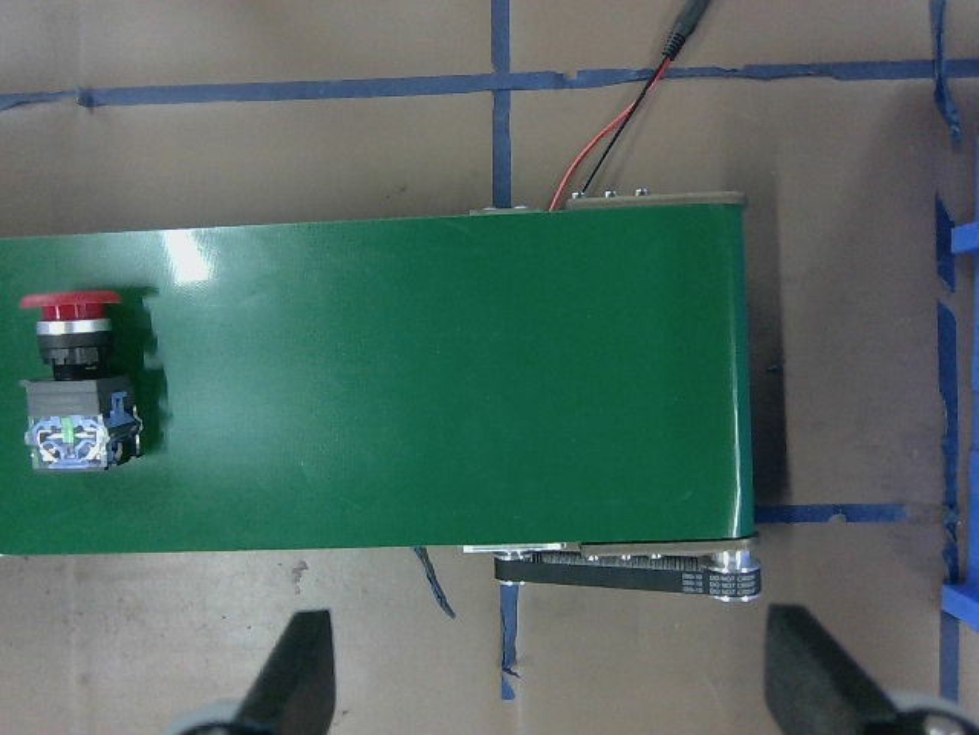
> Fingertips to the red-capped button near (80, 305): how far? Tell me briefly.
269 mm from the fingertips.
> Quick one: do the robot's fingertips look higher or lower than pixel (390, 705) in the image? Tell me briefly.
In the image, the robot's fingertips appear higher than pixel (390, 705).
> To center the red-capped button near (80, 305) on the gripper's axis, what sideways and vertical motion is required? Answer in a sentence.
Go 199 mm left and 67 mm up.
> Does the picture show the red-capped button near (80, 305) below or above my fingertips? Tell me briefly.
In the picture, the red-capped button near (80, 305) is above the fingertips.
